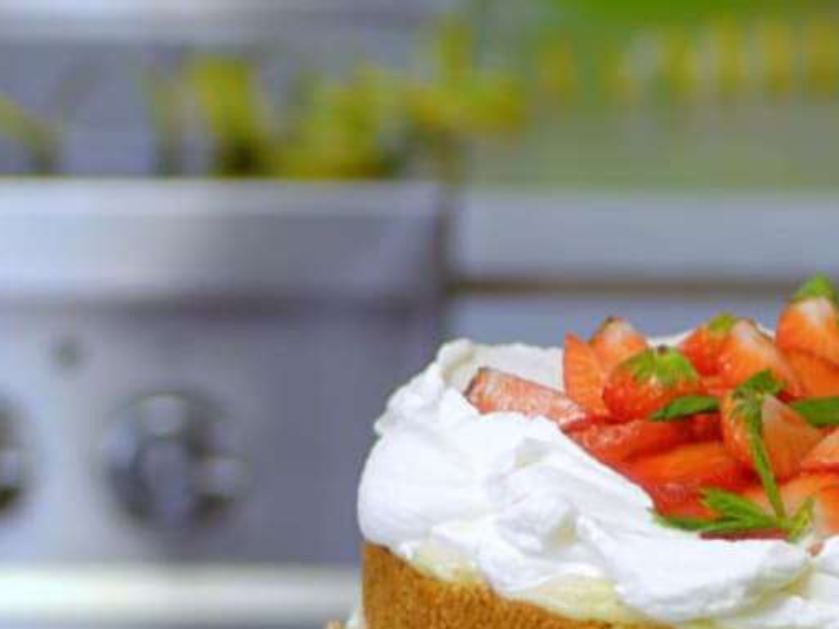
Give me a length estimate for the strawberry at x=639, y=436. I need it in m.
0.036
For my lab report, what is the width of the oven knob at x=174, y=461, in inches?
2.1
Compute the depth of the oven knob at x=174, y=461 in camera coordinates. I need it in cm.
164.7
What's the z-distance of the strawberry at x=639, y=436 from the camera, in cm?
103.7
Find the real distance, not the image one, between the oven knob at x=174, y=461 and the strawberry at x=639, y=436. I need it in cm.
63.0
